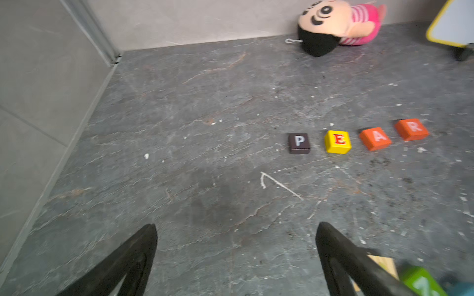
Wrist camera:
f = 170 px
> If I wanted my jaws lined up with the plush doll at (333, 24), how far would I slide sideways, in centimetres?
right by 19.3
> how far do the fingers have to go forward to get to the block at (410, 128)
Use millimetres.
182
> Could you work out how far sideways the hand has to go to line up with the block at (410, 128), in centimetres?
right by 28.0
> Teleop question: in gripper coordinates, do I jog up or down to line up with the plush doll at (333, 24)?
up
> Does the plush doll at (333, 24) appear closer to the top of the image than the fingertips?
yes
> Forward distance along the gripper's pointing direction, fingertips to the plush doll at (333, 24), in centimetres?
33.0
